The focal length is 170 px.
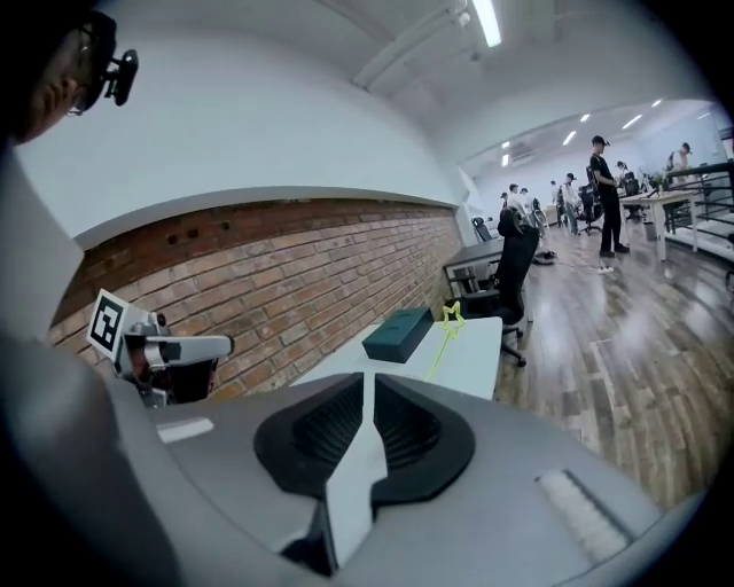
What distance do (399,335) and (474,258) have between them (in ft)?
4.774

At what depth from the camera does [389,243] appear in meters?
1.134

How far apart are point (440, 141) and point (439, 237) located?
192.0cm

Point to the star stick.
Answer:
(452, 313)

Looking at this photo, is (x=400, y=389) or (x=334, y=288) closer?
(x=400, y=389)

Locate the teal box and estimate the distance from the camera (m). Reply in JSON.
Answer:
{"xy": [398, 333], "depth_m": 0.520}

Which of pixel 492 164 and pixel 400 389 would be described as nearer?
pixel 400 389

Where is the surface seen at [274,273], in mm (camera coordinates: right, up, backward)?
(-362, 60, -600)

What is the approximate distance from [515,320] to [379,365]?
111.6 centimetres

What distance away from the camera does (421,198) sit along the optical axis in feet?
4.596

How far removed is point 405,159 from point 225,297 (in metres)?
1.659

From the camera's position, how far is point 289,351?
1.921 ft

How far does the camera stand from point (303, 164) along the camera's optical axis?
59.4cm

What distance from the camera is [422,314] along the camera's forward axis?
1.887 feet

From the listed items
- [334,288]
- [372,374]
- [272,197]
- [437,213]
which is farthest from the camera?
[437,213]

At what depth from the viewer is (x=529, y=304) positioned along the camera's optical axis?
1539 millimetres

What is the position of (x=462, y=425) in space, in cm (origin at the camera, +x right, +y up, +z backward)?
(3.5, -5.3, -5.2)

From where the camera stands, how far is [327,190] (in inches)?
27.70

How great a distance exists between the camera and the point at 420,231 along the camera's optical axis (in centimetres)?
150.8
